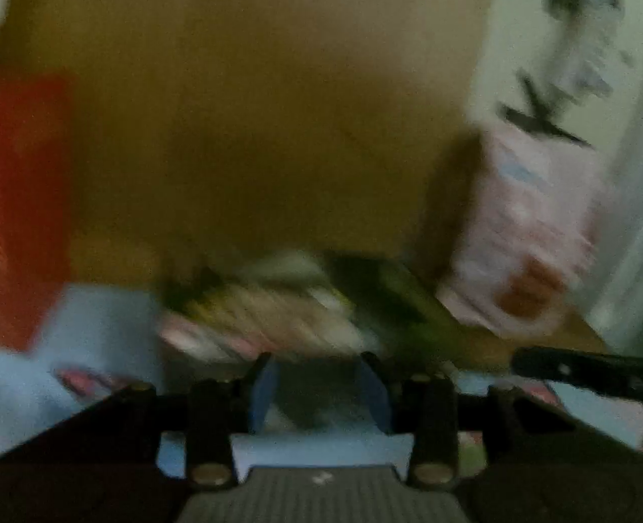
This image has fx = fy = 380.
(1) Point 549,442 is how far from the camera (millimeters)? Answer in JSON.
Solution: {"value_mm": 60}
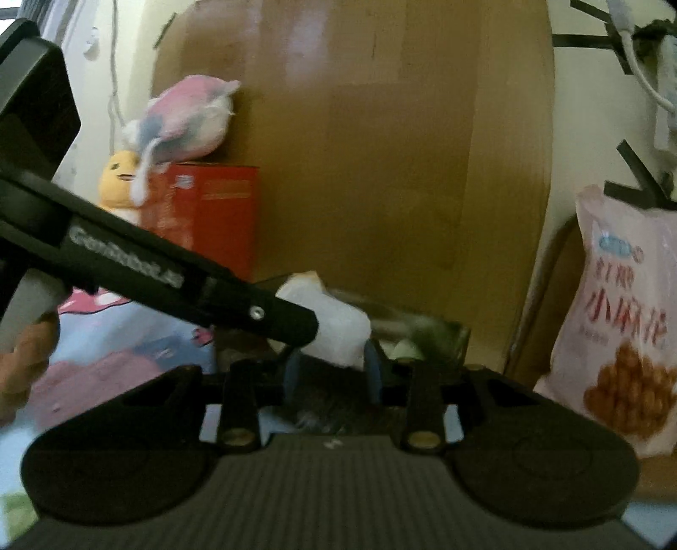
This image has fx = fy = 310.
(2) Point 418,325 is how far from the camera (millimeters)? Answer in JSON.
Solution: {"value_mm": 285}
